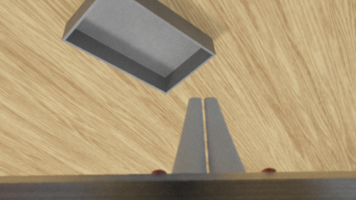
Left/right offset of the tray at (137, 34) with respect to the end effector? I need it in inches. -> left 1.8 inches
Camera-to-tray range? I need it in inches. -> about 11.3 inches
